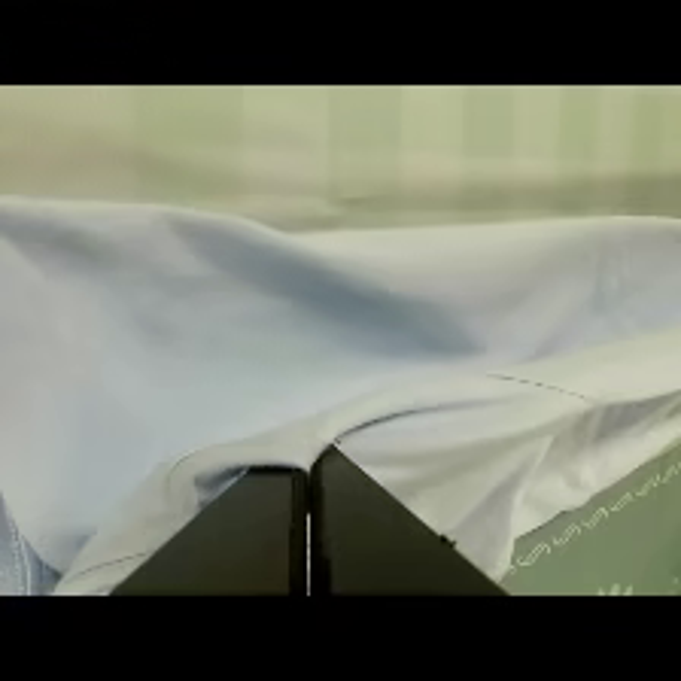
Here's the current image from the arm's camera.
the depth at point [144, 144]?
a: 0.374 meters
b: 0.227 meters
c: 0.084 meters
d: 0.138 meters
b
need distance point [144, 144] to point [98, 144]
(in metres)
0.015 meters
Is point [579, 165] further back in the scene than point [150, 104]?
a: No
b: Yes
b
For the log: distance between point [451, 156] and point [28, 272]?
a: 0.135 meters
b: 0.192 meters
b
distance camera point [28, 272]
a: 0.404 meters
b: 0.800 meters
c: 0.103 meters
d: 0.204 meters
d
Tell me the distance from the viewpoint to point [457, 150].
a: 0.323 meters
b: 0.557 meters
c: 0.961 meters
a
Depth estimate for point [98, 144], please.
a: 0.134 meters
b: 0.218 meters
b
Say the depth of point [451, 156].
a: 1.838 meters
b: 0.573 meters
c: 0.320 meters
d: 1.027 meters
c
